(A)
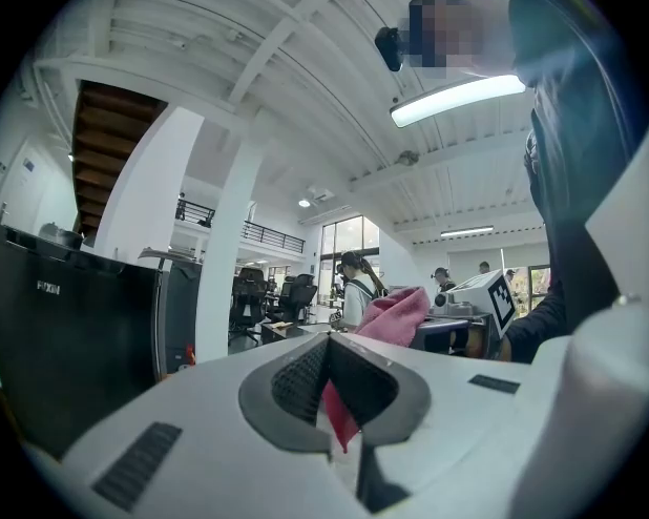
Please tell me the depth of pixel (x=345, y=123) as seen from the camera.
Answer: Roughly 1.40 m.
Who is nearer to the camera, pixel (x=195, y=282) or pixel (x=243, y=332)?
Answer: Pixel (x=195, y=282).
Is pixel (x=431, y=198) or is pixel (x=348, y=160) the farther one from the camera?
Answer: Pixel (x=431, y=198).
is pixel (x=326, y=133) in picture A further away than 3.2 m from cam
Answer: No.
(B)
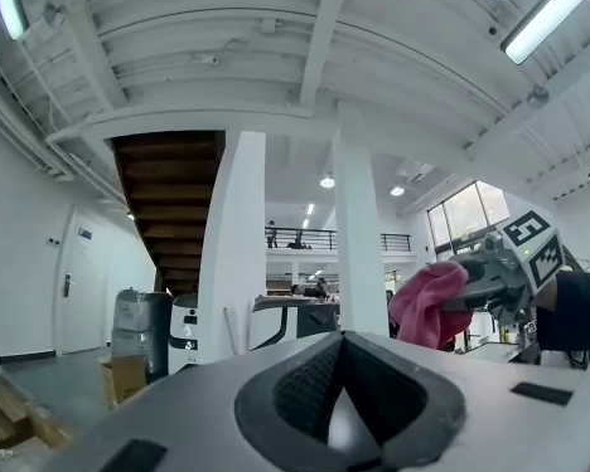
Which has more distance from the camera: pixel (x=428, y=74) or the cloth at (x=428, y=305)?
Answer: Pixel (x=428, y=74).
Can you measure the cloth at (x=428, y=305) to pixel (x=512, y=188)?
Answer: Roughly 3.51 m.
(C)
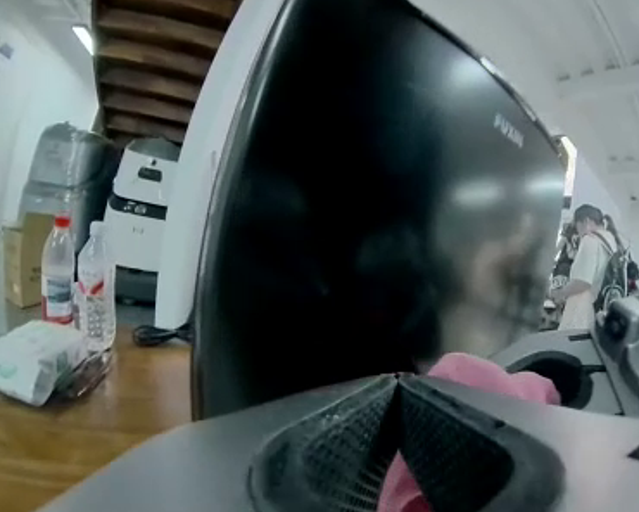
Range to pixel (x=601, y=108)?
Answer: Roughly 1.43 m.
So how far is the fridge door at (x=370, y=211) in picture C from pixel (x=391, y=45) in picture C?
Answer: Roughly 0.12 m.
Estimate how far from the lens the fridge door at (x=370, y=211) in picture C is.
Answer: Roughly 0.16 m.
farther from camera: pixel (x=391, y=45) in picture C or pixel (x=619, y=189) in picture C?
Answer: Pixel (x=619, y=189) in picture C.
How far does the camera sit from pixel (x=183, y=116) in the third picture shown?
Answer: Roughly 2.40 m.
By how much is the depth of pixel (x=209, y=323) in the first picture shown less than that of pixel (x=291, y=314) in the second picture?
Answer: 0.44 m.
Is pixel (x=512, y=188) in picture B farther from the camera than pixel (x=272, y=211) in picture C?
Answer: Yes.
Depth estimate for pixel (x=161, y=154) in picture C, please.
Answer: Roughly 1.67 m.
